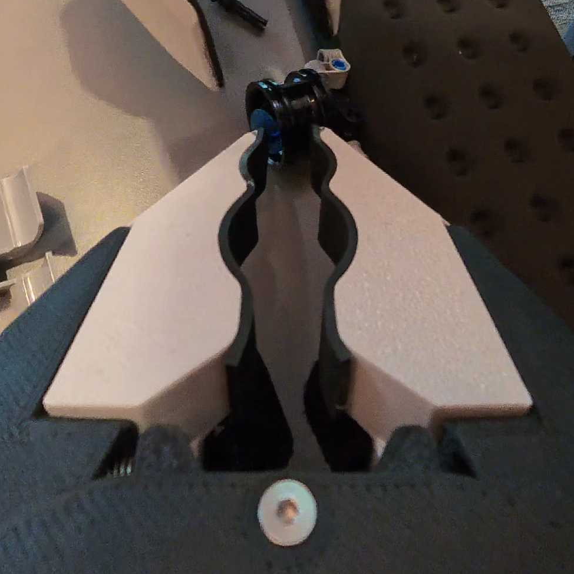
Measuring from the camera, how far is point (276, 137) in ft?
0.468

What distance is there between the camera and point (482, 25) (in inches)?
6.49

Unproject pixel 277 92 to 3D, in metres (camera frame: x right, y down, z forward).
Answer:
(-0.002, -0.062, 0.138)

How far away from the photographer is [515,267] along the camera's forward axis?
5.96 inches

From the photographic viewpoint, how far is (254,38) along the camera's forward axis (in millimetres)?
171

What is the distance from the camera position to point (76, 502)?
0.057m

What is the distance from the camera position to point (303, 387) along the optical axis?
156 mm

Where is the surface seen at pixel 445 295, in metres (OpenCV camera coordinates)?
(0.027, 0.000, 0.081)

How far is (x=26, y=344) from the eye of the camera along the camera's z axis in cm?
7.5

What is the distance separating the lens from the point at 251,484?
57mm

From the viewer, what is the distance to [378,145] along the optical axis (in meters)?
0.151

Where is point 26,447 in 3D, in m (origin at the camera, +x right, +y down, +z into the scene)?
(-0.032, 0.018, 0.065)
